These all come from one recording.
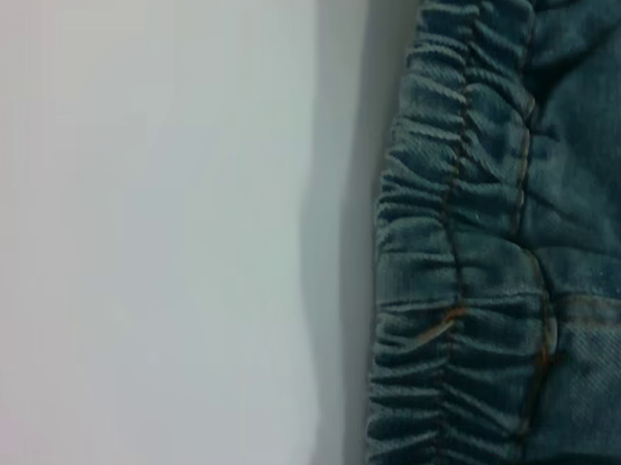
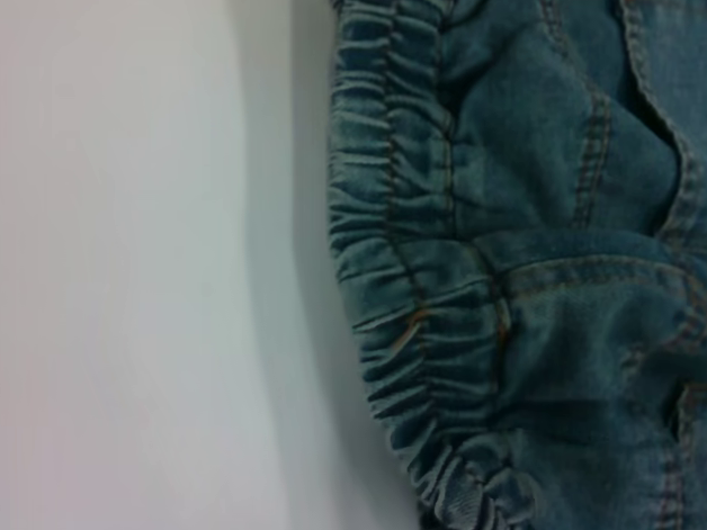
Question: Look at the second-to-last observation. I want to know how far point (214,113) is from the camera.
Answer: The camera is 203mm from point (214,113).

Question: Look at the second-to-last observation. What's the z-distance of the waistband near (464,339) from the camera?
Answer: 208mm from the camera.

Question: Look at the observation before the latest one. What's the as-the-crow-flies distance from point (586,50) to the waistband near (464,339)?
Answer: It comes to 95mm.

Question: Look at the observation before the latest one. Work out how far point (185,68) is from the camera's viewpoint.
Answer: Maybe 202mm.

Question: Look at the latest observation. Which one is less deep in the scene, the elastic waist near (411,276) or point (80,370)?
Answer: Point (80,370) is in front.

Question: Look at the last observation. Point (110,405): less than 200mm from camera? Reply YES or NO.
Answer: YES

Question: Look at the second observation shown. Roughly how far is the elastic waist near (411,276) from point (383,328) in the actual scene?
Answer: Straight line: 18mm.

